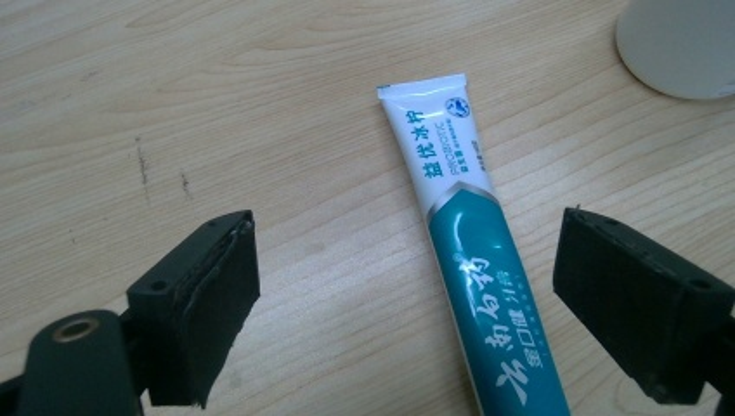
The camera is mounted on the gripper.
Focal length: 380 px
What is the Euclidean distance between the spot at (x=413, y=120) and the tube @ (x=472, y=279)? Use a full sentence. The segment joining the spot at (x=413, y=120) and the tube @ (x=472, y=279) has a length of 79 mm.
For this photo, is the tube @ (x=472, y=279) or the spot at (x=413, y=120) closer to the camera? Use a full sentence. From the camera's viewpoint, the closer of the tube @ (x=472, y=279) and the spot at (x=413, y=120) is the tube @ (x=472, y=279).
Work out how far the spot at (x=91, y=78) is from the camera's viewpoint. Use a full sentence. Relative to the camera, the spot at (x=91, y=78) sits at a depth of 222 mm.
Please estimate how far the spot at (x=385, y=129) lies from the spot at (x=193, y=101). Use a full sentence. The spot at (x=193, y=101) lies at a distance from the spot at (x=385, y=129) of about 110 mm.
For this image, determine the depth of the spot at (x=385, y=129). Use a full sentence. The spot at (x=385, y=129) lies at roughly 195 mm from the camera.
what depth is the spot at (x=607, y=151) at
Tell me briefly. The spot at (x=607, y=151) sits 182 mm from the camera.
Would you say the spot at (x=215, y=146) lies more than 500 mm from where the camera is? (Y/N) N.
